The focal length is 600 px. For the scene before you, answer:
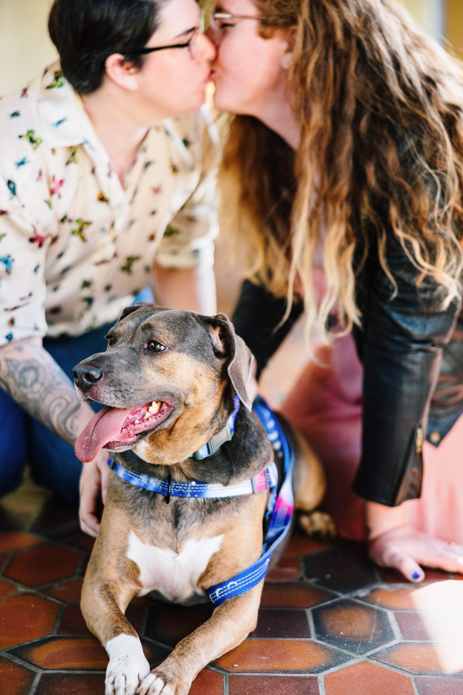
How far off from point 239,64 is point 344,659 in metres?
2.34

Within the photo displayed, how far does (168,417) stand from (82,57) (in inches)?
61.6

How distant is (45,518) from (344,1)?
2.68 metres

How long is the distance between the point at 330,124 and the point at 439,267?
76cm

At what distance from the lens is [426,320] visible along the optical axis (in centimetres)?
250

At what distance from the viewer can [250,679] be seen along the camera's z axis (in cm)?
184

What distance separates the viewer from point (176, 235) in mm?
3350

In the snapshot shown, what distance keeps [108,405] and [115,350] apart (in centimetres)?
22

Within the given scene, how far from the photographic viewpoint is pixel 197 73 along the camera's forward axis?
2539 mm

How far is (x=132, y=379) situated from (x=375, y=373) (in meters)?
1.20

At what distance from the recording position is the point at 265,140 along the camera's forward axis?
10.1ft

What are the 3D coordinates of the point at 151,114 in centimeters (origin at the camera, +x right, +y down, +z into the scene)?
(-35, -102, 262)

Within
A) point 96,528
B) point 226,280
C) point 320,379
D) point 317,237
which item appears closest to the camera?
point 96,528

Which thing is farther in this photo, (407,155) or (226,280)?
(226,280)

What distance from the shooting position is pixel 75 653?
1.92m

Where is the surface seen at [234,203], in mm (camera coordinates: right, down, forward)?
(16, -761, 3168)

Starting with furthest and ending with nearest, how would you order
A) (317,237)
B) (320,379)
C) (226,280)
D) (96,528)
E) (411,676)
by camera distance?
(226,280), (320,379), (317,237), (96,528), (411,676)

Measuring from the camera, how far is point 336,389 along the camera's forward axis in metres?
3.47

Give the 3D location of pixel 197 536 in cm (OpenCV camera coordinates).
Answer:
(-11, 62, 198)

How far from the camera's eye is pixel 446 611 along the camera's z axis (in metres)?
2.26

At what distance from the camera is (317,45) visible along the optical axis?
2443mm

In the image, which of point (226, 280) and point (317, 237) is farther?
point (226, 280)

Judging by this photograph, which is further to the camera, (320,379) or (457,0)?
(457,0)
